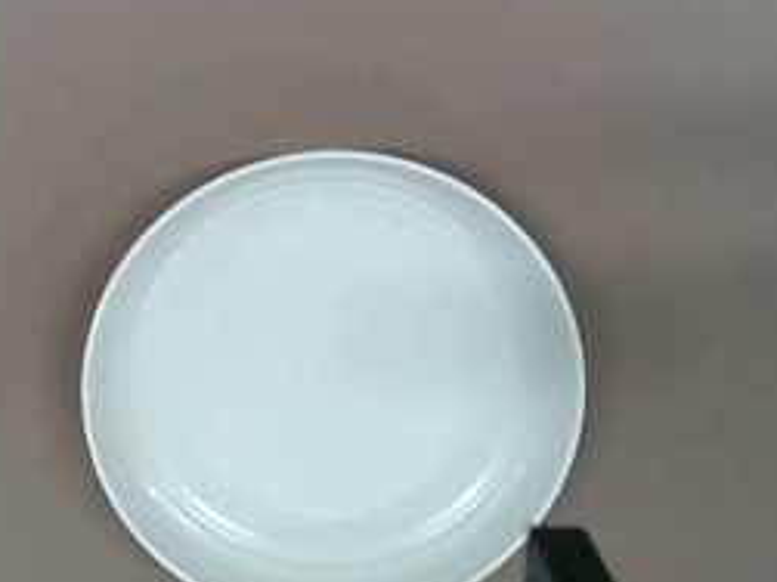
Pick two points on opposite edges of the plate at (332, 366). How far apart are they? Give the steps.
Real size ≈ 19.8 cm
Edge pixels: (85, 388), (583, 388)
Size in pixels = 583 - 85 = 498 px
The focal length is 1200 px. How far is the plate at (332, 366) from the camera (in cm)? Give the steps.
Depth = focal length · real size / size in pixels = 1200 · 19.8 / 498 = 47.7 cm
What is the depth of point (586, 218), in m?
0.484
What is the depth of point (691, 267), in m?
0.486
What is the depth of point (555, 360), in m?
0.477
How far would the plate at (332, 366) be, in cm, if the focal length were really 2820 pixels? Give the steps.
Depth = focal length · real size / size in pixels = 2820 · 19.8 / 498 = 112.1 cm
